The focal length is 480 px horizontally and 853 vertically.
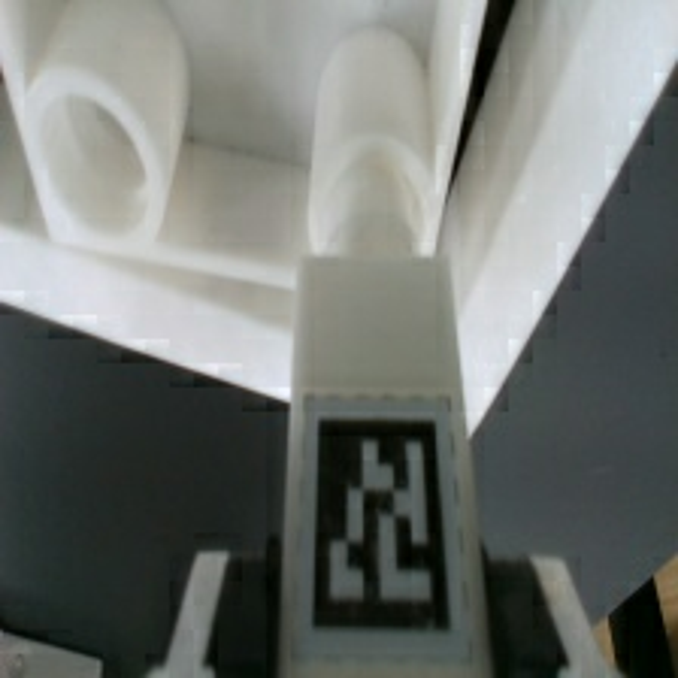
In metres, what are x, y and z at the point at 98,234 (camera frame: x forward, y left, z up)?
(0.126, 0.065, 0.015)

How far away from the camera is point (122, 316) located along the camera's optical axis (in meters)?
0.141

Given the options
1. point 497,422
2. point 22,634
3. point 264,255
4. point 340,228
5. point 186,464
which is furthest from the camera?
point 22,634

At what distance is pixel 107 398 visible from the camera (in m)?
0.210

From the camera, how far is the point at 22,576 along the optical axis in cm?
30.1

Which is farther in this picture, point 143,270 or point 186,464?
point 186,464

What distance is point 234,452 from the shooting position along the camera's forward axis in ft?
0.740

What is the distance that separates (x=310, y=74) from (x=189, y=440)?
130 millimetres

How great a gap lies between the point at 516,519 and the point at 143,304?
0.617 ft

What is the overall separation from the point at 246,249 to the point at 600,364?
0.141m

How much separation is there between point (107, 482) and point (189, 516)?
0.135 ft

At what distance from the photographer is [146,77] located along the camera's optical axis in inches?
4.58

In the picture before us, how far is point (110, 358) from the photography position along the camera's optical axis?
0.198 m

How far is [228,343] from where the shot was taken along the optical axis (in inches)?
5.69

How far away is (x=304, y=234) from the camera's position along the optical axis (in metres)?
0.134

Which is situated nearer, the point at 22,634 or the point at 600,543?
the point at 600,543

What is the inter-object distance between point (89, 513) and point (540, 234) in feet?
0.794

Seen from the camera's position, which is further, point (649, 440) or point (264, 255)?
point (649, 440)

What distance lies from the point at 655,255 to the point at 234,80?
0.462 feet

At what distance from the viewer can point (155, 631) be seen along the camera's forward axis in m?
0.333

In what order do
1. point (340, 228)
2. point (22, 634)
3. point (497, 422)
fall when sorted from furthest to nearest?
point (22, 634) > point (497, 422) > point (340, 228)

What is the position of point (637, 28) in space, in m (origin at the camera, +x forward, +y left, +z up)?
(0.097, -0.059, 0.035)

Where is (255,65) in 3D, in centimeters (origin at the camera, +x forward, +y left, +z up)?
(13.2, 2.4, 4.2)
